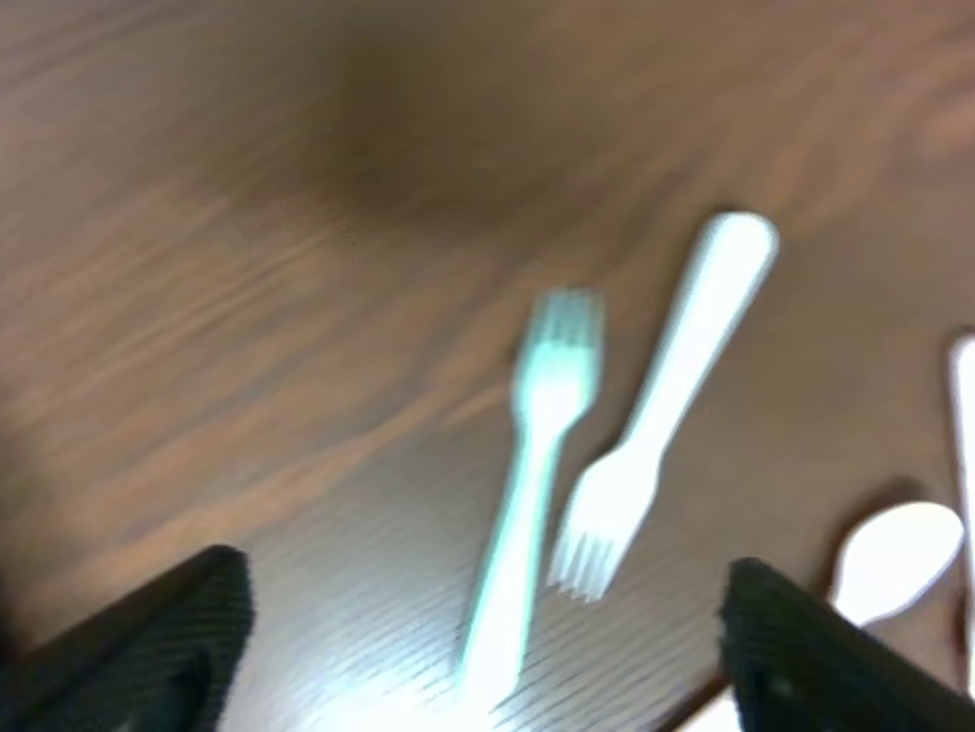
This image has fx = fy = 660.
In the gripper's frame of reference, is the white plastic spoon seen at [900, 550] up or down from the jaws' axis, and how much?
down: 10.2 cm

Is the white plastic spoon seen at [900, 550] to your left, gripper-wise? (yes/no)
no

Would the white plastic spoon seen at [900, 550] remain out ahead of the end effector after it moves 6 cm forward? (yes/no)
yes

